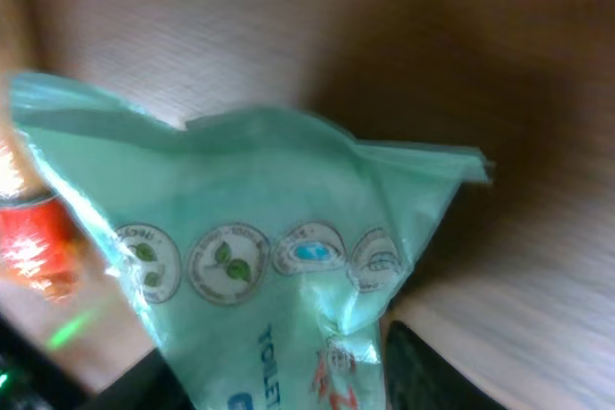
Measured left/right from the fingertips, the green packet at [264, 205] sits 0.2in left.
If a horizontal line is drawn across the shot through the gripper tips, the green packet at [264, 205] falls above it.
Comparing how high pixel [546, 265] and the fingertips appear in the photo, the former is higher.
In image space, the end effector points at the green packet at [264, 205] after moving up.
